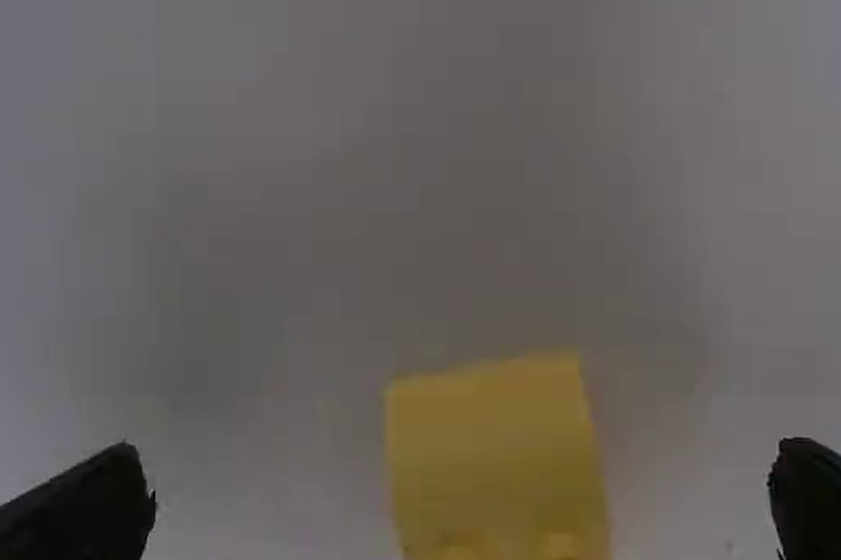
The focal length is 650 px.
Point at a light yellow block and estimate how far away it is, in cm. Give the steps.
Position in the image: (491, 453)
Edges: (395, 517), (601, 490)
Size in the image = sqrt((601 - 395)^2 + (517 - 490)^2) = 208 px
Actual size ≈ 3.2 cm
Distance = focal length * actual size / size in the image = 650 * 3.2 / 208 = 10.0 cm
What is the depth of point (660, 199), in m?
0.10
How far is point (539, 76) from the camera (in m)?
0.10
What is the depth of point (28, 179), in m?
0.10
